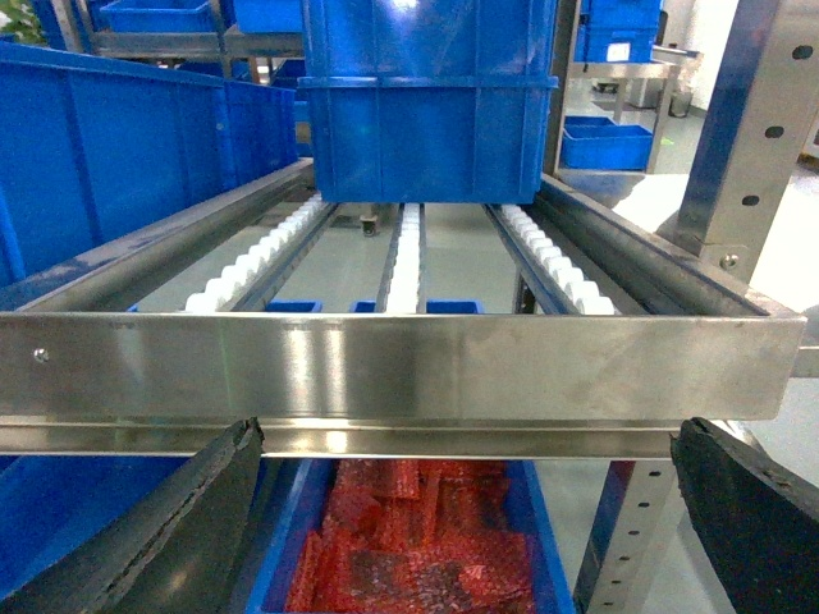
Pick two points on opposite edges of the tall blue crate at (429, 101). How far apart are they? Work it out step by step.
Physical size: about 31.7 cm
Edges: (310, 101), (548, 101)
Apparent size = 548 - 310 = 238 px
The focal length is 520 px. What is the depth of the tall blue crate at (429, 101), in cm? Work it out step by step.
Depth = focal length * physical size / apparent size = 520 * 31.7 / 238 = 69.3 cm
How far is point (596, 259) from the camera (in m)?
0.576
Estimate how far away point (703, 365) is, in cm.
29.2
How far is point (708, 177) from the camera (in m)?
0.389
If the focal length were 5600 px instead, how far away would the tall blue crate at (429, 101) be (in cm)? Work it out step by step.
Depth = focal length * physical size / apparent size = 5600 * 31.7 / 238 = 745.9 cm
